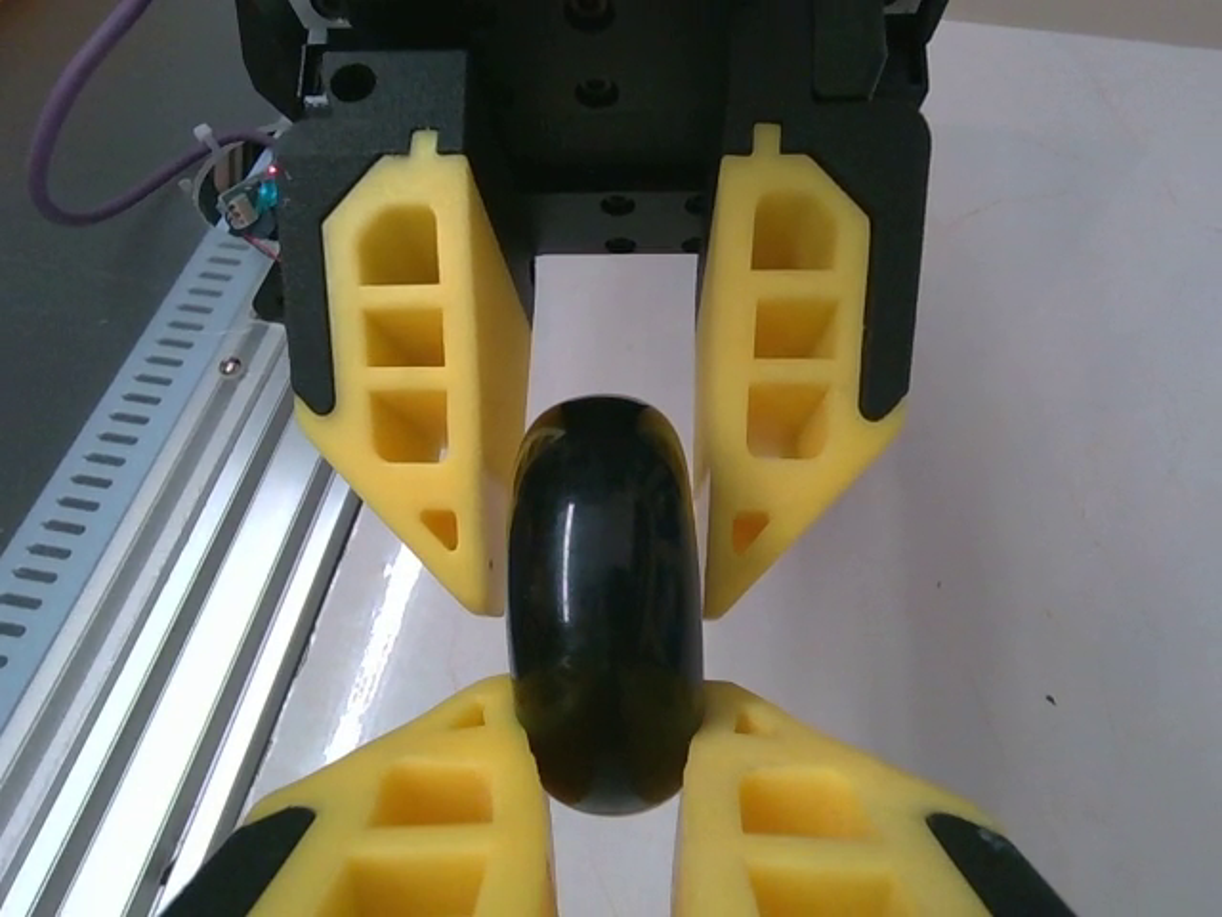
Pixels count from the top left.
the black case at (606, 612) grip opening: 2.0 cm
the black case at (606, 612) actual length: 4.5 cm
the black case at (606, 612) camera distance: 7.3 cm
